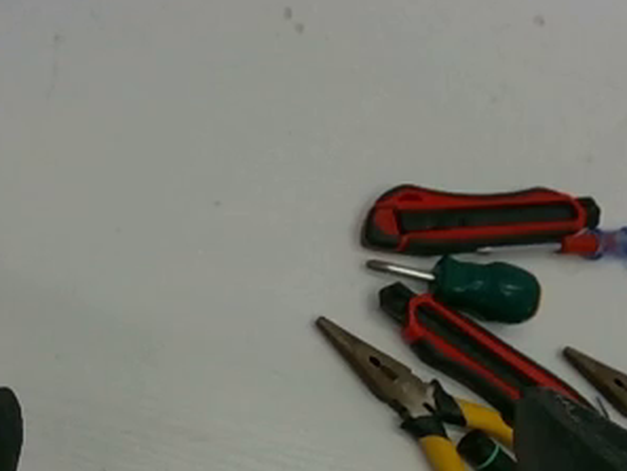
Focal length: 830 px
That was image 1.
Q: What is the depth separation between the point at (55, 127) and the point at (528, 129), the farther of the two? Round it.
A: ~11 cm
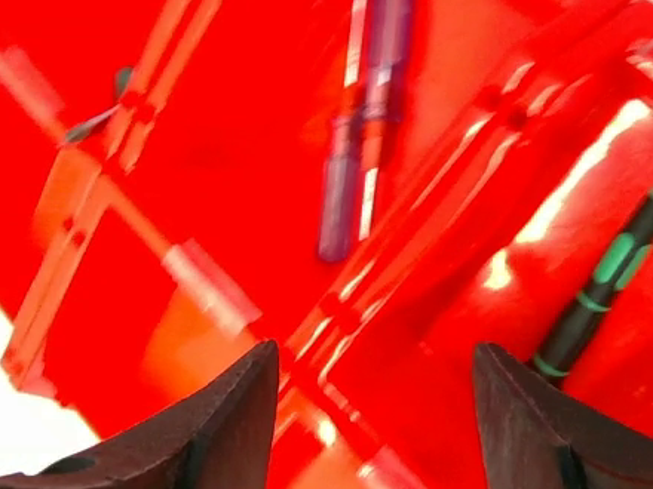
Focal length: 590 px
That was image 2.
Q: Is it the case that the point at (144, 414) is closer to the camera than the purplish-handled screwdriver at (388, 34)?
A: no
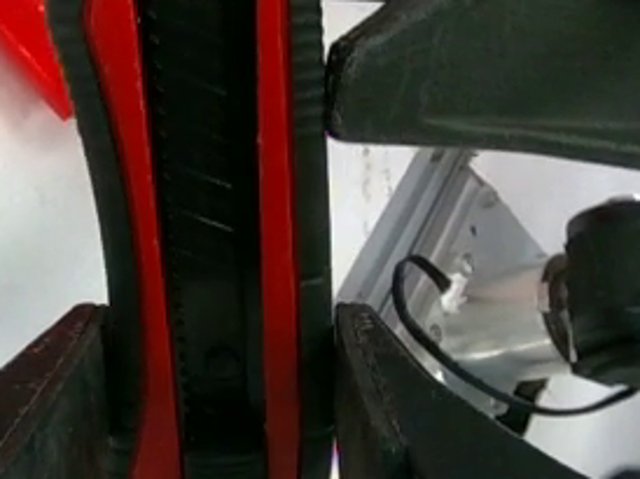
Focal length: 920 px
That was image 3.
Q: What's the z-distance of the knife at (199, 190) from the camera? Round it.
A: ~12 cm
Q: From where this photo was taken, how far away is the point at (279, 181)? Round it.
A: ~11 cm
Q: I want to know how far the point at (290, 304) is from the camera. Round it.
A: ~12 cm
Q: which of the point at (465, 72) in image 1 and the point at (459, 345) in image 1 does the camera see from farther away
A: the point at (465, 72) in image 1
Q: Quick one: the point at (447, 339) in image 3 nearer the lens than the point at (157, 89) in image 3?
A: no
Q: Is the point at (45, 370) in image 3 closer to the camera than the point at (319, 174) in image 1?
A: yes
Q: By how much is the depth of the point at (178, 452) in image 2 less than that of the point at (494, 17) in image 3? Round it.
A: 3 cm
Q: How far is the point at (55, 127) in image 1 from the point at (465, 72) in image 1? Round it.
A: ~26 cm
